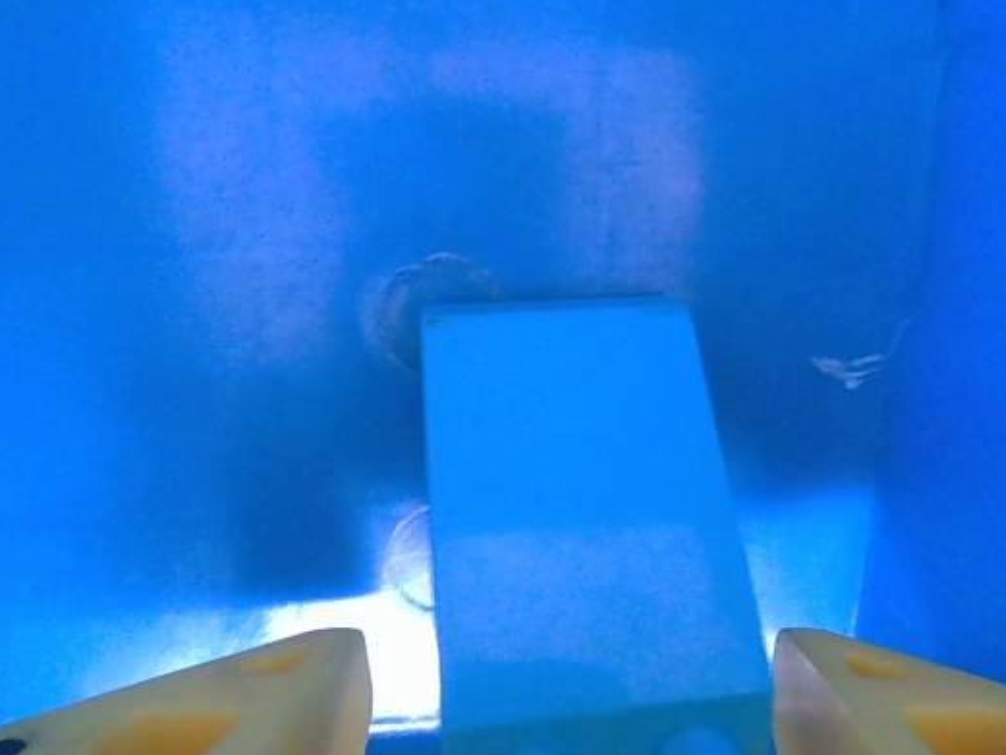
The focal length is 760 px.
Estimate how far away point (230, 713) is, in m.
0.069
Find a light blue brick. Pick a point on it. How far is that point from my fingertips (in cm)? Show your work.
Where the fingertips would meet: at (570, 670), depth ≈ 9.3 cm
Light blue brick: at (580, 520), depth ≈ 7.7 cm
Forward = object depth - fingertip depth = 7.7 - 9.3 = -1.6 cm
Right of the fingertips ≈ 0.1 cm
Down from the fingertips ≈ -2.1 cm
Total distance = sqrt(forward^2 + right^2 + down^2) = sqrt((-1.6)^2 + 0.1^2 + (-2.1)^2) = 2.6 cm
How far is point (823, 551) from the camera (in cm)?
11.1
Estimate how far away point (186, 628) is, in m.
0.101
